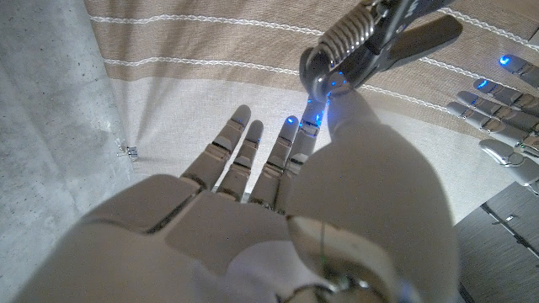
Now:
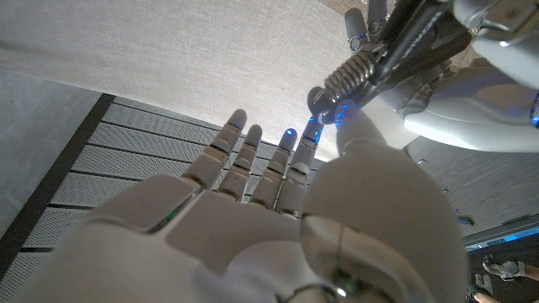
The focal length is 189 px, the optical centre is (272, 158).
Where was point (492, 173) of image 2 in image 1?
out of view
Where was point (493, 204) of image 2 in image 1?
out of view
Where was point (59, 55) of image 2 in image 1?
[168, 160]
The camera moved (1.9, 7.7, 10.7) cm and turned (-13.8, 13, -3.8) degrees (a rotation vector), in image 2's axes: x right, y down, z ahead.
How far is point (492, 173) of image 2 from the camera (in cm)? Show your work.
In image 1: out of view, so can't triangulate
Depth by eye: about 144.4 cm
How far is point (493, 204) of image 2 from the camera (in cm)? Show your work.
In image 1: out of view, so can't triangulate
Depth by eye: about 153.1 cm
